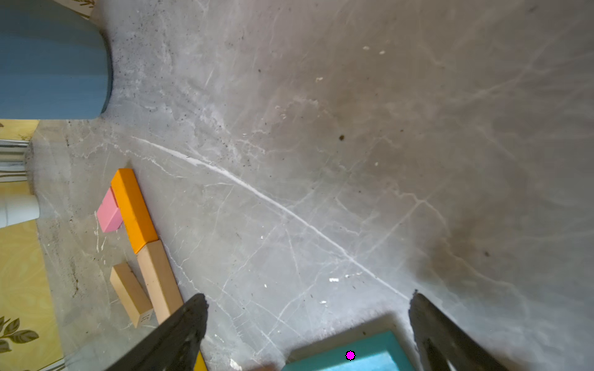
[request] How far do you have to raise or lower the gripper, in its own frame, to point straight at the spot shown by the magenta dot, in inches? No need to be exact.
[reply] down 2 inches
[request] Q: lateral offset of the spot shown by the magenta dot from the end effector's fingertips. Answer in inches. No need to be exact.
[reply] right 1 inch
